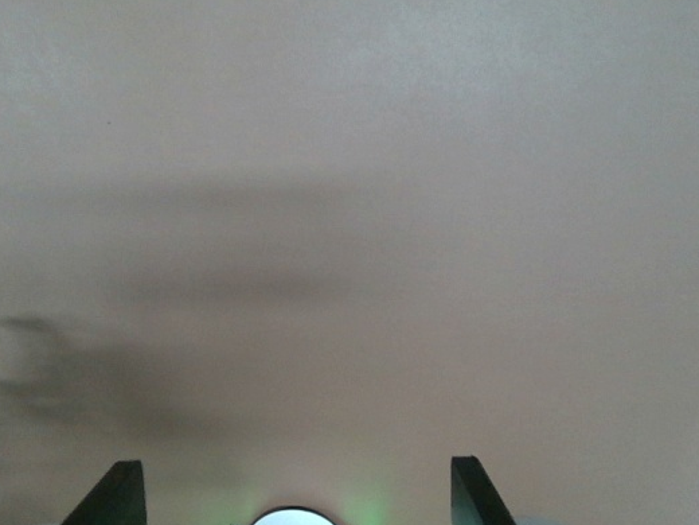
I want to know how far the surface at (10, 11) is from the camera.
(A) 103.0 cm
(B) 54.2 cm

(B)

I want to know how far the surface at (342, 478) is from the camera.
(A) 70.2 cm
(B) 47.7 cm

(A)

I want to know how far the surface at (561, 450) is from the camera.
(A) 68.4 cm
(B) 45.8 cm
(C) 30.6 cm

(A)

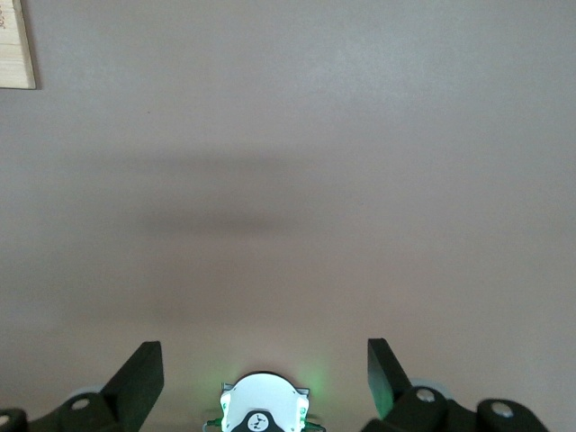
I want to know how far the surface at (70, 308) is from the camera.
(A) 131.7 cm
(B) 69.9 cm
(C) 37.0 cm
(D) 248.4 cm

(B)

I want to know how far the surface at (365, 66) is from the camera.
(A) 54.2 cm
(B) 252.6 cm
(C) 117.0 cm
(D) 25.1 cm

(A)

I want to know how far the surface at (522, 303) is from the camera.
(A) 37.3 cm
(B) 115.5 cm
(C) 21.2 cm
(D) 65.7 cm

(D)

